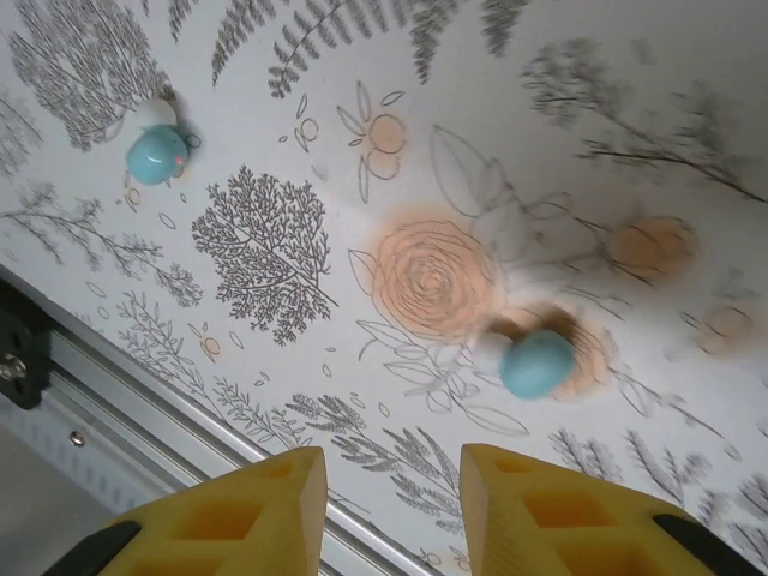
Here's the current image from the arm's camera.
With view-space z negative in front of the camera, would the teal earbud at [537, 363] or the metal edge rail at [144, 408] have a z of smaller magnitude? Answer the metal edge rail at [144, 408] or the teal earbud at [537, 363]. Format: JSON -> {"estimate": "the teal earbud"}
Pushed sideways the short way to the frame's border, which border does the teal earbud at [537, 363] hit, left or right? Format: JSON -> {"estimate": "right"}
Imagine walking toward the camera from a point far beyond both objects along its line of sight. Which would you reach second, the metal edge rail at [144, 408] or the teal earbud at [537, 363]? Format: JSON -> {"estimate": "the teal earbud"}
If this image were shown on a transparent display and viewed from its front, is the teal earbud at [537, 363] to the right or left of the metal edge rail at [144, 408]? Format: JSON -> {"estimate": "right"}
